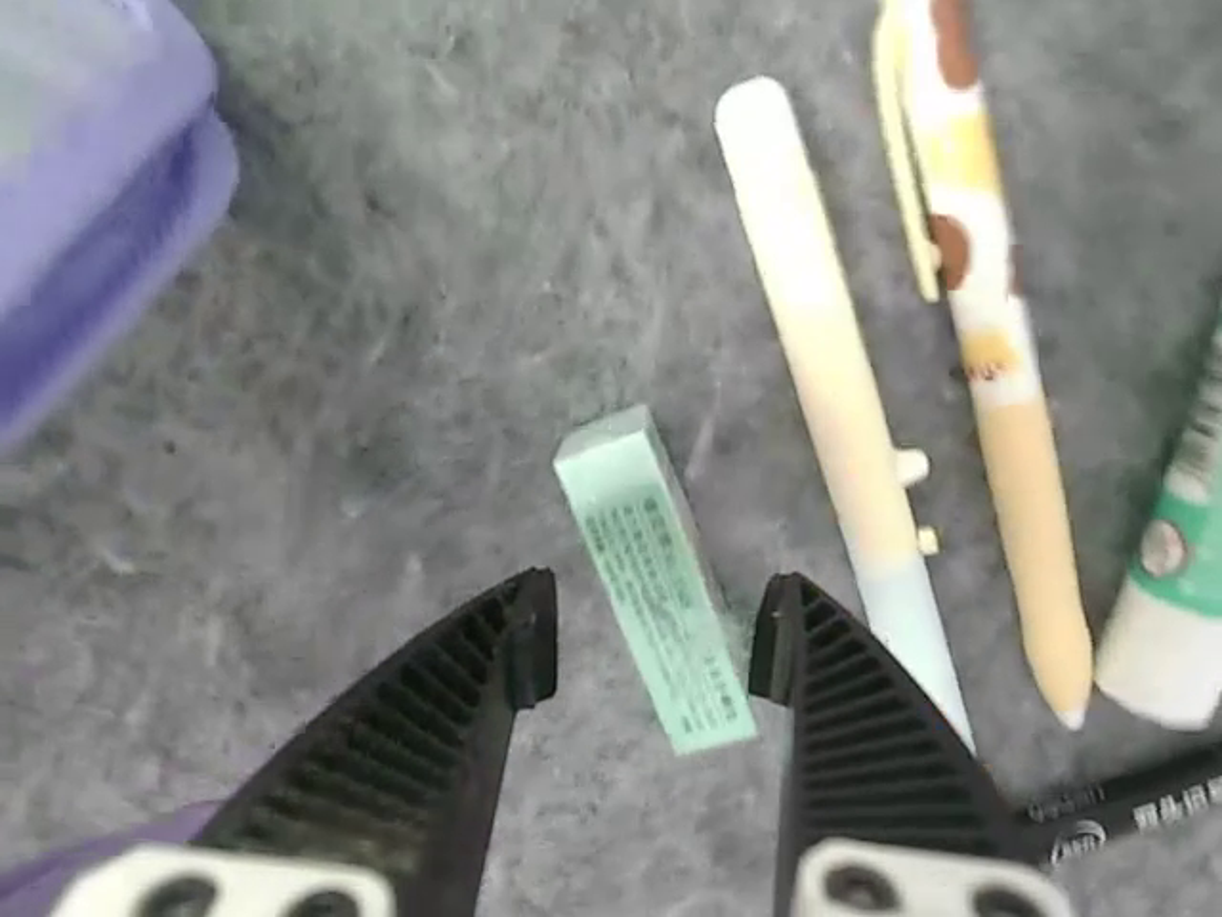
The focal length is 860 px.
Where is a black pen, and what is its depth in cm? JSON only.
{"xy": [1127, 812], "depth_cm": 16.8}
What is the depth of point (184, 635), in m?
0.158
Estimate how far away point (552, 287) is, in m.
0.143
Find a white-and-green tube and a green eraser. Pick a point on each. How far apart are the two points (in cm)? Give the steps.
White-and-green tube: at (1169, 554), depth ≈ 14.6 cm
Green eraser: at (659, 575), depth ≈ 14.0 cm
Offset across the image ≈ 8.6 cm
Depth offset = 14.6 − 14.0 = 0.6 cm
Distance = √(offset across the image² + depth offset²) = √(8.6² + 0.6²) = 8.6 cm
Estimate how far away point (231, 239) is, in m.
0.139
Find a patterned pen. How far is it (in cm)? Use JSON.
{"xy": [978, 287], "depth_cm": 13.5}
